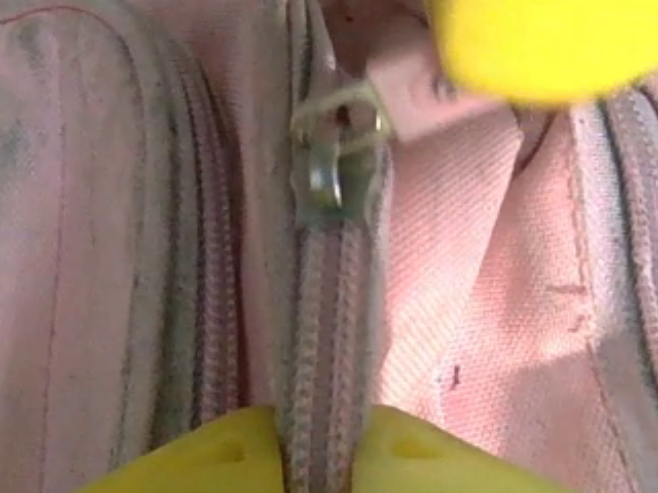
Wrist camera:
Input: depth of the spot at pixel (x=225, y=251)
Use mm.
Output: 119 mm.
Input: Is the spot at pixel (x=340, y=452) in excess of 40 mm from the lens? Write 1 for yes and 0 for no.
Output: 1
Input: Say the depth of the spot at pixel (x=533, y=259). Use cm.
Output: 12.4 cm.
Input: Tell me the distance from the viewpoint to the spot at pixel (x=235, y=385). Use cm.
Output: 11.6 cm.
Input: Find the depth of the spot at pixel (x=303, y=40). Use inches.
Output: 4.3 in.
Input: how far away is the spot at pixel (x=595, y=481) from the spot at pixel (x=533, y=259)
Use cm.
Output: 3.2 cm.
